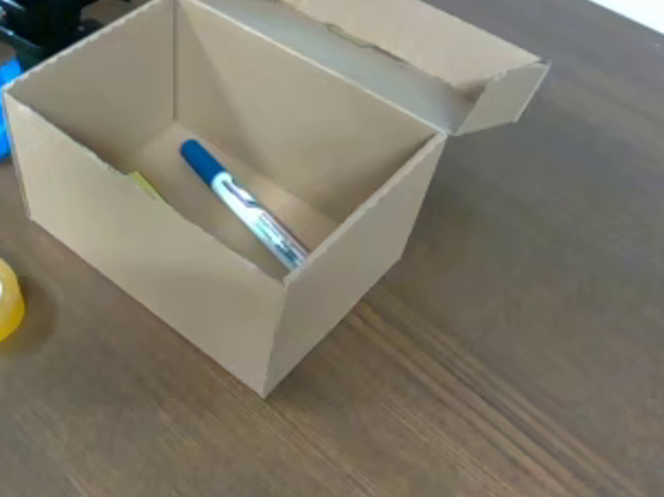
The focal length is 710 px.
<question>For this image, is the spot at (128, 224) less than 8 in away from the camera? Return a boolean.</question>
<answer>False</answer>
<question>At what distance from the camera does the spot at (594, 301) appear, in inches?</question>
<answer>18.1 in</answer>
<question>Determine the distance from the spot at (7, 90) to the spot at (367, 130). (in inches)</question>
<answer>7.7 in</answer>
